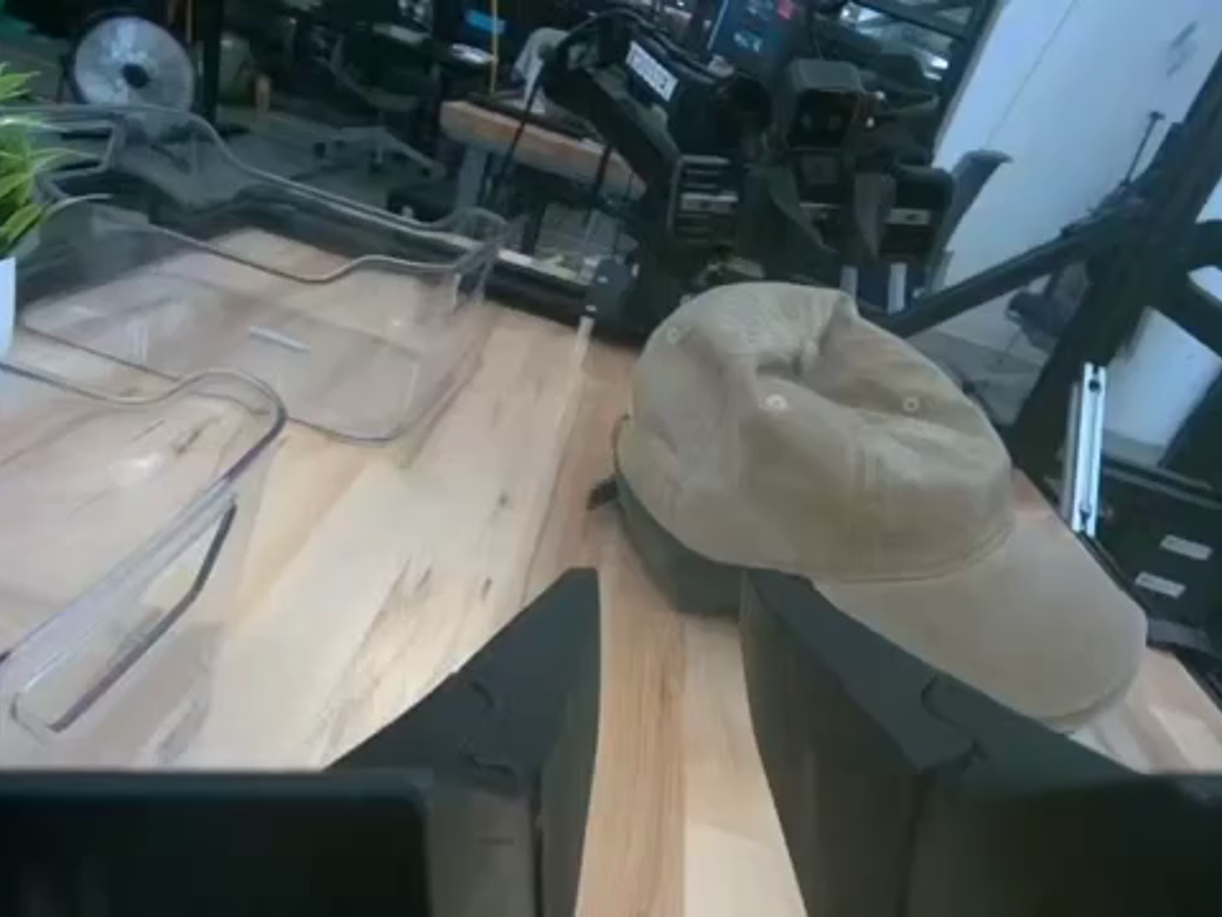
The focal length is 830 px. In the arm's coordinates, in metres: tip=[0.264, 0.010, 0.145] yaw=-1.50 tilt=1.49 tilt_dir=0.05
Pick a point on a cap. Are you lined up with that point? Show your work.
Cap: at (851, 459)
Spot straight below the gripper: below the picture
Error right in the picture ≈ 0.111 m
Error up in the picture ≈ 0.224 m
Picture right, in the arm's axes = (cos(yaw), sin(yaw)) = (cos(-1.50), sin(-1.50)) = (0.071, -0.997)
Picture up, in the arm's axes = (-sin(yaw), cos(yaw)) = (0.997, 0.071)
Move = error right × picture right + error up × picture up = 0.111 × (0.071, -0.997) + 0.224 × (0.997, 0.071) = (0.231, -0.095) m
New position = tip + move = (0.264, 0.010) + (0.231, -0.095) = (0.495, -0.085) m
Length of the move = √(0.231² + (-0.095)²) = 0.250 m
Lined up (within 0.02 m)? 0.250 ≥ 0.02, so no
